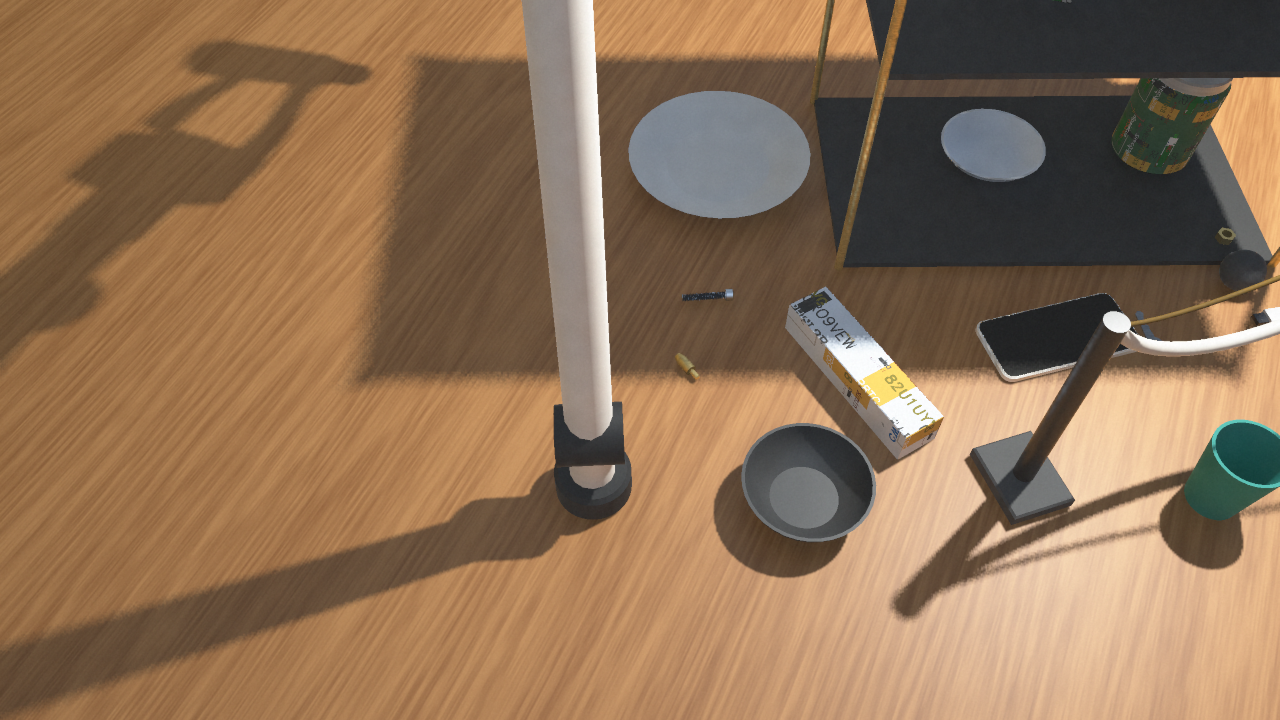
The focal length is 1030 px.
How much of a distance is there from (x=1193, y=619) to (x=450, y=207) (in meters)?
0.828

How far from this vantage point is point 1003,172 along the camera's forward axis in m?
1.157

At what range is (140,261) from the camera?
1101 millimetres

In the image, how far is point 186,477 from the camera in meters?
0.950

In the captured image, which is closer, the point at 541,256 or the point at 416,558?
the point at 416,558

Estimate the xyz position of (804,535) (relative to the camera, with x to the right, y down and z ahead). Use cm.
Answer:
(14.4, 15.3, 89.9)

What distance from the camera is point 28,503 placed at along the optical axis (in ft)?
3.069

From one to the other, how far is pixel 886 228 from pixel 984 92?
0.896 feet

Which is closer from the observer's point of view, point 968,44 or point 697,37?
point 968,44

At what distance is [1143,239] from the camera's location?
1.104m

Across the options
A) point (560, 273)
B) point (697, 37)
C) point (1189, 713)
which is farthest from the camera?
point (697, 37)

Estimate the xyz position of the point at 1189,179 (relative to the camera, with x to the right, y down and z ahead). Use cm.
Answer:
(61.6, -20.2, 115.5)

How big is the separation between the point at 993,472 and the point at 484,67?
77.6cm

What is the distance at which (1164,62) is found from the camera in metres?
0.890

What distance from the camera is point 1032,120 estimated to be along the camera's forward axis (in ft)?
3.975

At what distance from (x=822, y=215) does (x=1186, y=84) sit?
0.389m

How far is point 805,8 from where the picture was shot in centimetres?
134.6
